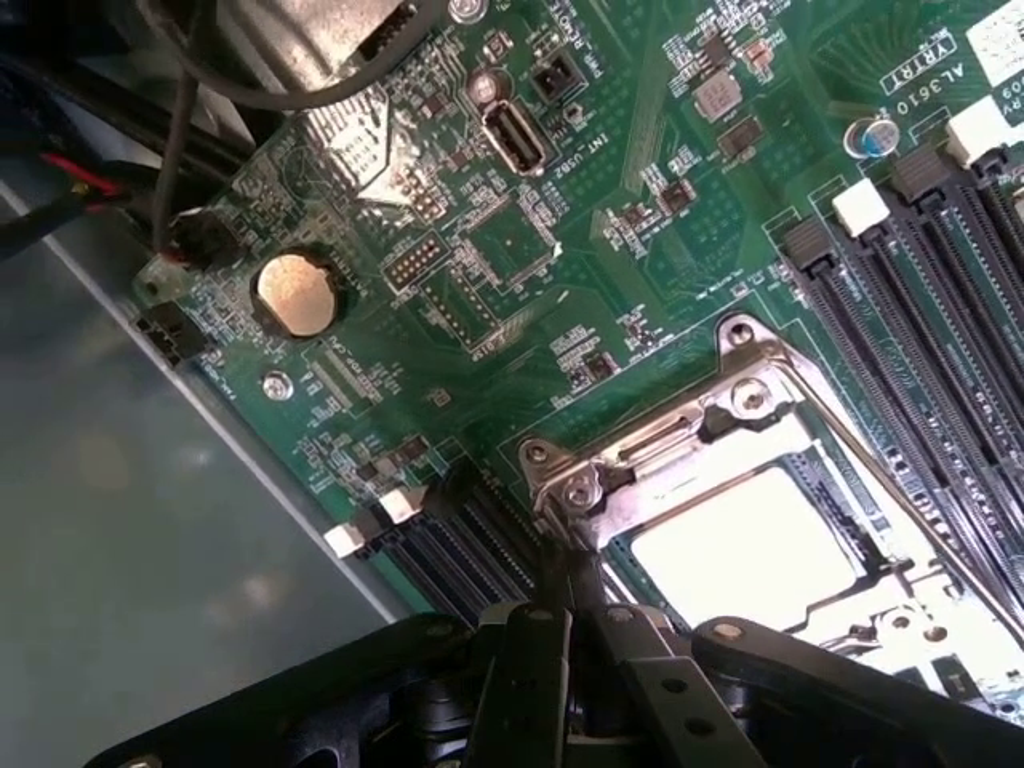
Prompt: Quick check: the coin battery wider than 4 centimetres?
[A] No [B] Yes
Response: A

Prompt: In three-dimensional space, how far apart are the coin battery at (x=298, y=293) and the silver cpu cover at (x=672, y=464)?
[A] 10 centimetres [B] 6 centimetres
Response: A

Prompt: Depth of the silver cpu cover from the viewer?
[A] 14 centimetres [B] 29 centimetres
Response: A

